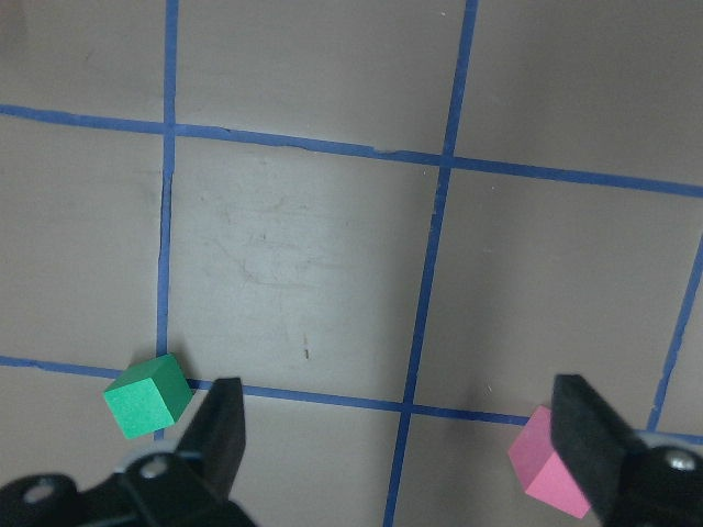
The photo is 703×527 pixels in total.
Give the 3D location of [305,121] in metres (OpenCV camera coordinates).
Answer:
(-0.046, -0.119, 0.436)

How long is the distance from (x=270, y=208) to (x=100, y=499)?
36.8 centimetres

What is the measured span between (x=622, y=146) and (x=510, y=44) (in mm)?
129

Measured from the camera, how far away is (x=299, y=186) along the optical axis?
44.8 cm

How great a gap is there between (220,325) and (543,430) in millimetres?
312

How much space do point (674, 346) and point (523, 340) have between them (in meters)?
0.141

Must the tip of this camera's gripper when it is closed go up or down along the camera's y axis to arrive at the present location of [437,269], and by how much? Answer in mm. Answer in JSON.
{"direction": "up", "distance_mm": 32}

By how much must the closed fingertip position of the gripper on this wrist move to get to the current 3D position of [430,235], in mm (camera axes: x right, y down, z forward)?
(50, -62, 298)

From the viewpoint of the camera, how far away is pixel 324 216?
0.454m

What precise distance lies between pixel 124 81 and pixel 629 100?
0.422 meters

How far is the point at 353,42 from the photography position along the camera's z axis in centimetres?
42.0

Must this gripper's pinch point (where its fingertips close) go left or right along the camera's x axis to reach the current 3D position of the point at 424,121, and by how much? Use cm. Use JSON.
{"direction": "right", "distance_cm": 4.3}

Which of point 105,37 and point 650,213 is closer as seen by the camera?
point 105,37

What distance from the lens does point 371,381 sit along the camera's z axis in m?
0.491

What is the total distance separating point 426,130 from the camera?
43.6cm

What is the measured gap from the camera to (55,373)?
0.494 m

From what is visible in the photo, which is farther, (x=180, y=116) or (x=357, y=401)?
(x=357, y=401)

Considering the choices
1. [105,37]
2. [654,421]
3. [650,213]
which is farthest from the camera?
[654,421]

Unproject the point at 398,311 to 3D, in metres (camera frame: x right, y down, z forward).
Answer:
(0.035, 0.046, 0.474)

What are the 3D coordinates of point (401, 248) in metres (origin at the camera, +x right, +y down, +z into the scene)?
(0.037, -0.012, 0.460)

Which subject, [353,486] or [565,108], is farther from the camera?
[353,486]

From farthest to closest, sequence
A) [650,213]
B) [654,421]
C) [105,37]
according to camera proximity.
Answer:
[654,421] > [650,213] > [105,37]

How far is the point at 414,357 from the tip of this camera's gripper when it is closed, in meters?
0.332

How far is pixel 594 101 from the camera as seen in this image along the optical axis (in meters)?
0.428

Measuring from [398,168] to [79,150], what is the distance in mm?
276

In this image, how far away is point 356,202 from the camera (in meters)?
0.451

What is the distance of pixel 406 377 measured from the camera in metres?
0.489
